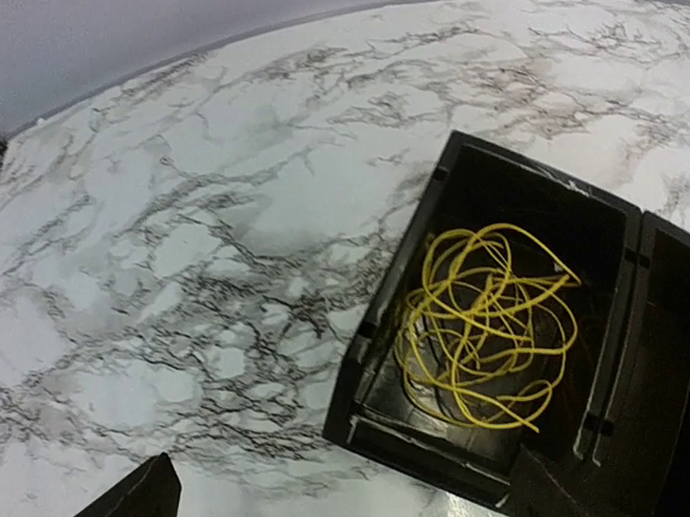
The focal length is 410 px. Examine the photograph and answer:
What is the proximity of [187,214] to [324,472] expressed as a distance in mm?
217

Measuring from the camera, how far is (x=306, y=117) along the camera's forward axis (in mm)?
335

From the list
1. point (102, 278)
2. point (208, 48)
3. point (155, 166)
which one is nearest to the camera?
point (102, 278)

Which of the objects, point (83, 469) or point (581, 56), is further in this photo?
point (581, 56)

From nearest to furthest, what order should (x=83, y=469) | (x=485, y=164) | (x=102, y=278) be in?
(x=485, y=164) → (x=83, y=469) → (x=102, y=278)

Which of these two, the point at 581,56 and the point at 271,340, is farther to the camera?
the point at 581,56

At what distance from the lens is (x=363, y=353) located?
0.180m

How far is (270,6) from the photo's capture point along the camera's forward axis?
0.394 meters

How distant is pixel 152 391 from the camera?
25.4 cm

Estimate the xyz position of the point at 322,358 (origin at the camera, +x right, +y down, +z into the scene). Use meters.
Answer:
(-0.015, 0.063, 0.253)

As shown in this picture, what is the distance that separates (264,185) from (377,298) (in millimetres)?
167

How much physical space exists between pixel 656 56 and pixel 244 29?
486 mm

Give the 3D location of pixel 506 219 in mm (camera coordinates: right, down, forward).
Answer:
(97, -24, 230)

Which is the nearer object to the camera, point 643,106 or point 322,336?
point 322,336

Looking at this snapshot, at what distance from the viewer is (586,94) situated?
0.323 m

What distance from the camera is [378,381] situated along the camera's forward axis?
235 millimetres

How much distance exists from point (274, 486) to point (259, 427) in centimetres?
4.0

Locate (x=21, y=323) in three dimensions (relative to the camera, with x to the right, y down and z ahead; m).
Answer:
(-0.295, 0.056, 0.287)

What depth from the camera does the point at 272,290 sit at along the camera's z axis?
0.903 feet

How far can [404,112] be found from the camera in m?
0.327

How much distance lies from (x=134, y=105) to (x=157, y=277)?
0.697ft

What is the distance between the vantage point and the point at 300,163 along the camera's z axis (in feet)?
1.035

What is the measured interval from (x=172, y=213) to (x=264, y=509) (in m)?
0.233
